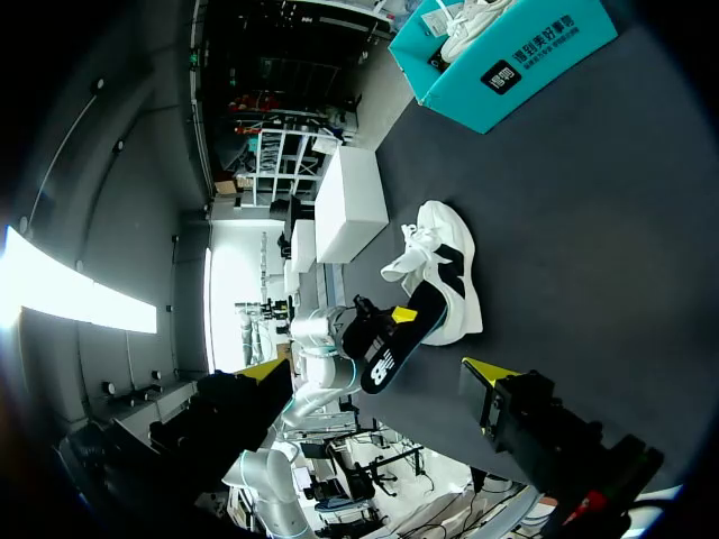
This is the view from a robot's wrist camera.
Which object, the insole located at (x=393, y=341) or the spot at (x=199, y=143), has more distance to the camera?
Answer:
The spot at (x=199, y=143)
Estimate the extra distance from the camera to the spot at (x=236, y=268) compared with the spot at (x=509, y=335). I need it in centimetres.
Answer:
383.3 cm
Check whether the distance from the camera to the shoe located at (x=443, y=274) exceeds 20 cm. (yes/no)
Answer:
Yes
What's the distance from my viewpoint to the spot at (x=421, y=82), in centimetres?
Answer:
32.1 cm
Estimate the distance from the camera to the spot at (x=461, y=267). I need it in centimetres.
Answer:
41.1 cm
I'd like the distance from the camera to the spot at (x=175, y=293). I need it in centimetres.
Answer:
349.4 cm
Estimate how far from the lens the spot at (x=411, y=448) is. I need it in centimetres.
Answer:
184.9 cm
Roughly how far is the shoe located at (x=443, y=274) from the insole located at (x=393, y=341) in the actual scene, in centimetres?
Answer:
14.3 cm
